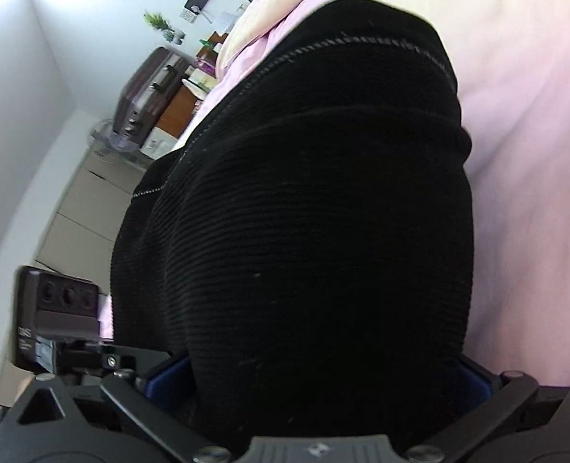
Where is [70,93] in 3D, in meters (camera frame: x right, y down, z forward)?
(-2.147, -1.403, 2.954)

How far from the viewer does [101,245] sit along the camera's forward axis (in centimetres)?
320.4

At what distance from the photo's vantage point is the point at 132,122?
204.8 cm

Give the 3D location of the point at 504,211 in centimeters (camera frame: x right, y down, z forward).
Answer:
(10.1, -1.1, 14.5)

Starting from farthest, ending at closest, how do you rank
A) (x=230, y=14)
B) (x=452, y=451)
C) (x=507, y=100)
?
1. (x=230, y=14)
2. (x=507, y=100)
3. (x=452, y=451)

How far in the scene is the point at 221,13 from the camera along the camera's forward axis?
1575 mm

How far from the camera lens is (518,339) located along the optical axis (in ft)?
0.381

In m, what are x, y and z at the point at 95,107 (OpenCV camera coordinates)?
(-1.823, -1.217, 2.994)

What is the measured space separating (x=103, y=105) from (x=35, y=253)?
1.518 m

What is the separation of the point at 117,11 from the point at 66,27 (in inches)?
26.45

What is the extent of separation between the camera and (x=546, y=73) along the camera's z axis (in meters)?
0.149

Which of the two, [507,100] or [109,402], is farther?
[507,100]

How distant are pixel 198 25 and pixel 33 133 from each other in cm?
208.6

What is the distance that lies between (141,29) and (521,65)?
7.584 feet

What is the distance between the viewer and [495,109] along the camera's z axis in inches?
6.75

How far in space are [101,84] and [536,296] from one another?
3.264 metres

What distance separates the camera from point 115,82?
2.525 m

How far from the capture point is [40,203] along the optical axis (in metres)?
2.959

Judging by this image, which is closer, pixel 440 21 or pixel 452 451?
pixel 452 451

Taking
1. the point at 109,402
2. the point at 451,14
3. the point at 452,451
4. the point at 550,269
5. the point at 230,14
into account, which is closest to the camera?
the point at 452,451

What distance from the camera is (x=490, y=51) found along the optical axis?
0.190 meters

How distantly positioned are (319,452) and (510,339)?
4.21 inches

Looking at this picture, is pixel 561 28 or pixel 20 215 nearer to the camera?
pixel 561 28
